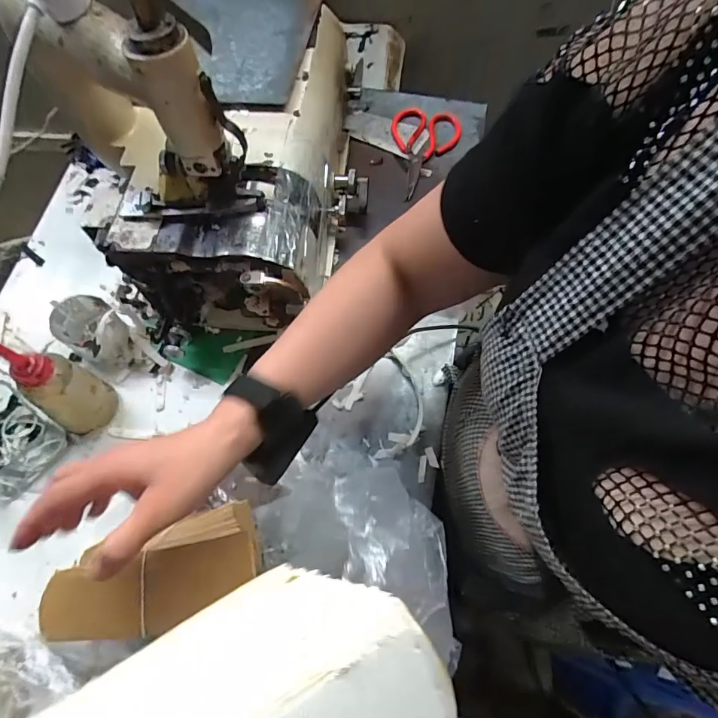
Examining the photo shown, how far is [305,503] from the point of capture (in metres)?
0.467

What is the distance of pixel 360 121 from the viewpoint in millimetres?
692

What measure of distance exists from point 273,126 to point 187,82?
18.8cm

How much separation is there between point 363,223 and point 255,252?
236 millimetres

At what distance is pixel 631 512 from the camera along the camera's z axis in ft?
0.667

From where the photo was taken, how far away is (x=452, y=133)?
2.241ft

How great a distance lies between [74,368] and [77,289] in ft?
0.630

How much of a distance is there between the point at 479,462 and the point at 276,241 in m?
0.297

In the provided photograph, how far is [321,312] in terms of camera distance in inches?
13.78

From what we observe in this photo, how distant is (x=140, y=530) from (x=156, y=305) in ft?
1.165

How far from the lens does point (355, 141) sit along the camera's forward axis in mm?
675

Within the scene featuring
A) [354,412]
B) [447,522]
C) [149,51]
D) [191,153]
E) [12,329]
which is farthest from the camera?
[12,329]

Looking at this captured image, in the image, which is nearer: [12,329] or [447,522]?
[447,522]

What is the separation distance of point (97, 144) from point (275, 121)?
0.691 ft

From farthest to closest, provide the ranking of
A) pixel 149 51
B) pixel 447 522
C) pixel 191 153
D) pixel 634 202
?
pixel 447 522, pixel 191 153, pixel 149 51, pixel 634 202

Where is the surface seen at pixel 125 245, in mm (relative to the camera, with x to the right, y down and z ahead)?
(-244, -118, 455)

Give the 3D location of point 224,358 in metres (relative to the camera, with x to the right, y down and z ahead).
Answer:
(-0.169, 0.000, 0.549)

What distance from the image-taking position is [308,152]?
1.752 ft

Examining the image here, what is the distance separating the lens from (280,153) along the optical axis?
49.8cm

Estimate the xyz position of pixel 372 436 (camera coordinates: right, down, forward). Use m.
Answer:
(0.016, 0.089, 0.502)

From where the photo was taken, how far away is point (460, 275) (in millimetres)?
340

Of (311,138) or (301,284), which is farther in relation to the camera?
(311,138)
